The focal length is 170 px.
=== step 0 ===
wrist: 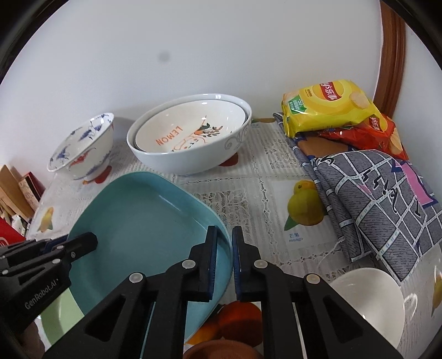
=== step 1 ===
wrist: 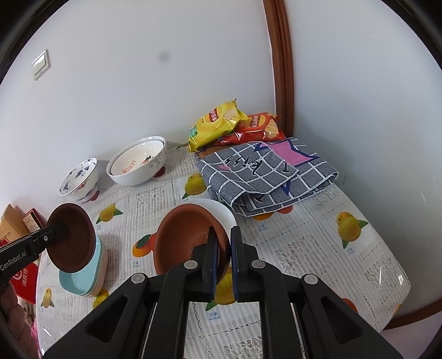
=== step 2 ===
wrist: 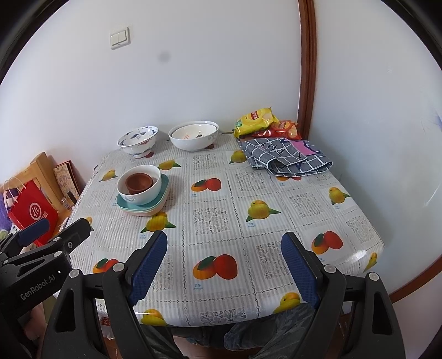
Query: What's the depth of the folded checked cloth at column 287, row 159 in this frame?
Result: about 508 mm
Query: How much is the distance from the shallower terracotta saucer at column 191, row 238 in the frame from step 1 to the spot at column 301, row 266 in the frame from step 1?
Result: about 191 mm
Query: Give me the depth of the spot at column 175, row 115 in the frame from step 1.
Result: about 509 mm
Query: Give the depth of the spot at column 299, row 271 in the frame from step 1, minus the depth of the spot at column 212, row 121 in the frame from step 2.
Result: -500 mm
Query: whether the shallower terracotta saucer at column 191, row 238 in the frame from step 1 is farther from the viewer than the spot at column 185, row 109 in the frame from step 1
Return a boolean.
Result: false
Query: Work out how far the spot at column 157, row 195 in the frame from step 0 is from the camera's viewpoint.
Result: about 150 mm
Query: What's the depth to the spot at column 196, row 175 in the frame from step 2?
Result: about 510 mm
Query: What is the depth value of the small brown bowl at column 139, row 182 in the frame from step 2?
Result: about 404 mm
